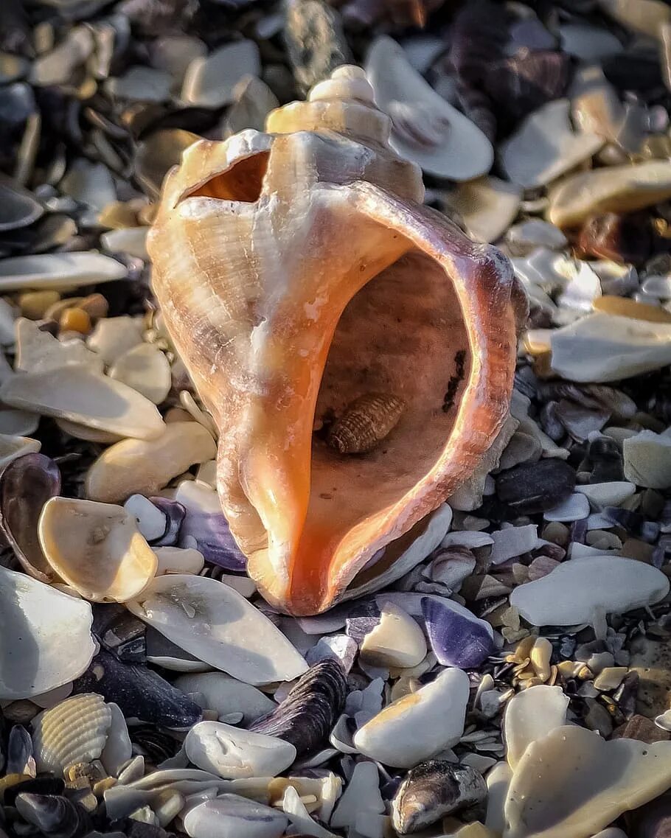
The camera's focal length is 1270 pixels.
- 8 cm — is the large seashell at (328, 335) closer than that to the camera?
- No
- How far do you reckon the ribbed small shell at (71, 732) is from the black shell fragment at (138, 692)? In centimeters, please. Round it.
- 1 cm
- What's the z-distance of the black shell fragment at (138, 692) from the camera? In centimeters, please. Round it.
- 16 cm
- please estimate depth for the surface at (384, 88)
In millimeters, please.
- 229 mm
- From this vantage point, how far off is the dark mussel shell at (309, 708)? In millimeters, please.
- 155 mm
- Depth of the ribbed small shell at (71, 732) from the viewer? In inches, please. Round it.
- 6 in
